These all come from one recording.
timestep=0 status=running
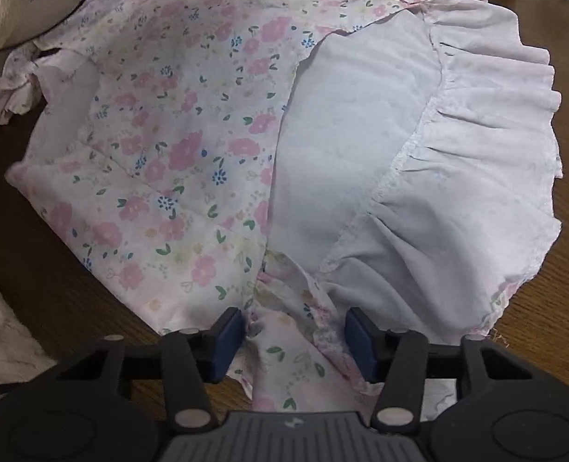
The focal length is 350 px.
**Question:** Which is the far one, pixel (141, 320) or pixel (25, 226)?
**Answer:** pixel (25, 226)

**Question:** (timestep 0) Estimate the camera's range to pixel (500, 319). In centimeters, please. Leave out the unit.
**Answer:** 15.8

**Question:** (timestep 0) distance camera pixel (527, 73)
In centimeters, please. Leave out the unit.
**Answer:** 17.5

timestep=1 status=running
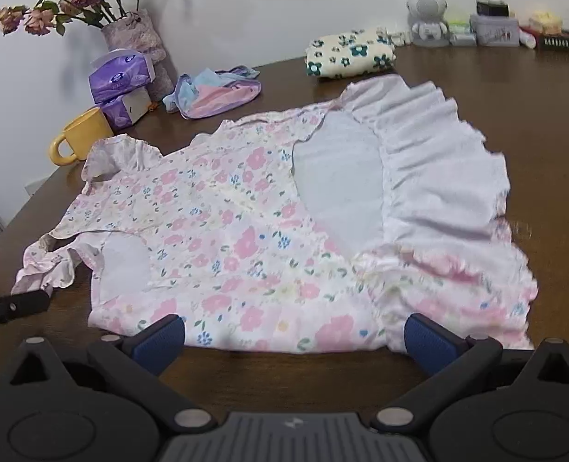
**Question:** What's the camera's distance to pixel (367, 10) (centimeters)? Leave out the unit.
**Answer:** 65.0

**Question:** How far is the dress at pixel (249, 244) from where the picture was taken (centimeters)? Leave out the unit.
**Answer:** 27.3

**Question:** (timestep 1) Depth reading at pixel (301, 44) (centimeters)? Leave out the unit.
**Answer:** 73.4

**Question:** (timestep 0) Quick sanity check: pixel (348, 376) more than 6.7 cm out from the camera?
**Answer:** yes

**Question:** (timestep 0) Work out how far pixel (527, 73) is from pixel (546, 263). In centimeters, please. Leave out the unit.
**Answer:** 12.8

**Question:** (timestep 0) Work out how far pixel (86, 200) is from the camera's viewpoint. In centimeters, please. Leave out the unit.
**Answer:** 18.9

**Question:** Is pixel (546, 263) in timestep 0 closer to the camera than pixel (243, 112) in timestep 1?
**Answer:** yes

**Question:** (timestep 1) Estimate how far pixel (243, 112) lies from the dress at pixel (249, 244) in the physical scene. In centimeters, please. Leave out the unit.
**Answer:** 32.4

